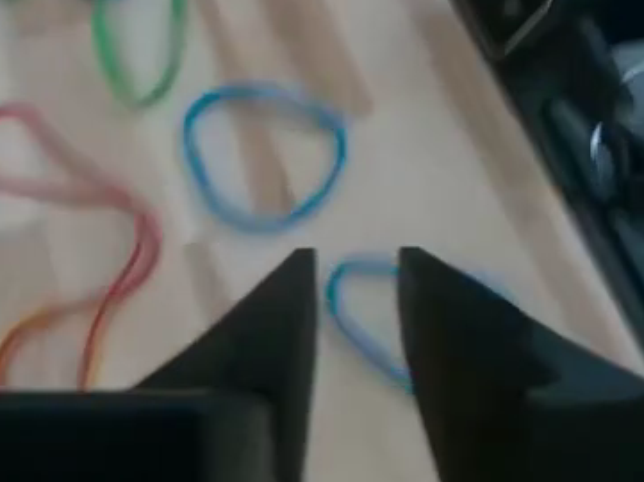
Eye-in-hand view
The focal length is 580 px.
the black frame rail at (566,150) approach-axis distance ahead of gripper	12.6 cm
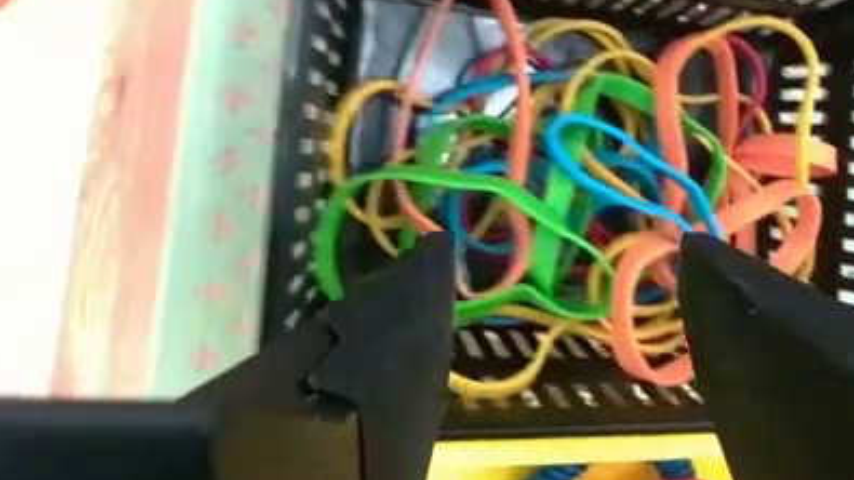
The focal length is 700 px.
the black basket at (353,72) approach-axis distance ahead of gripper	7.4 cm
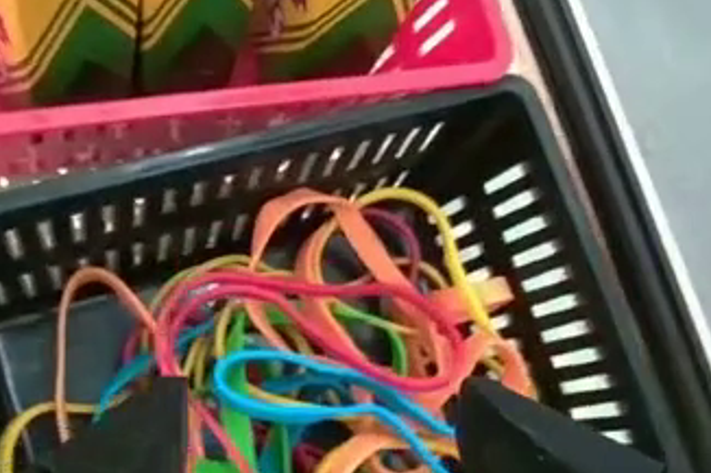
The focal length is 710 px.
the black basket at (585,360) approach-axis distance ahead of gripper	6.0 cm
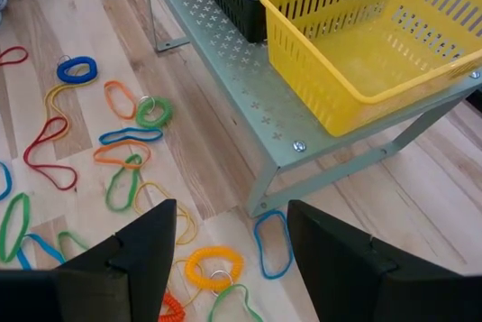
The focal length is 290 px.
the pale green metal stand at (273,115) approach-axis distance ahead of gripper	12.6 cm
